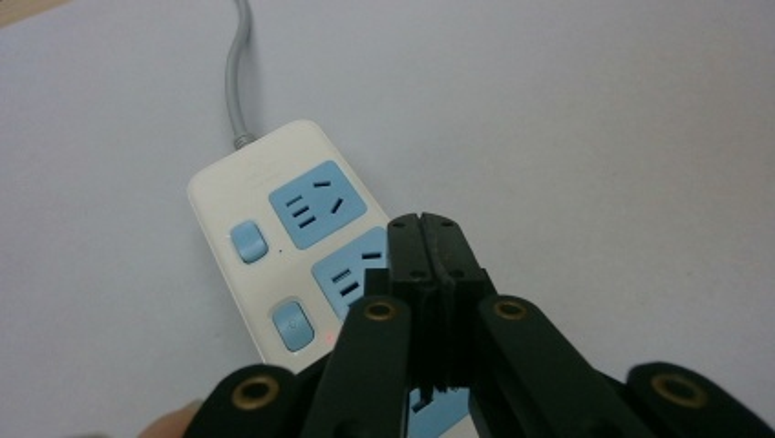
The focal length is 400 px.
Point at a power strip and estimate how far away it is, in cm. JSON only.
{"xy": [291, 216], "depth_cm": 17.2}
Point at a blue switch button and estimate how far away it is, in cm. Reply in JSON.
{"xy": [291, 323], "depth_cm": 15.0}
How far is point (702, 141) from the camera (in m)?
0.208
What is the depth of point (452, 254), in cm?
9.0
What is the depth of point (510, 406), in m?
0.062
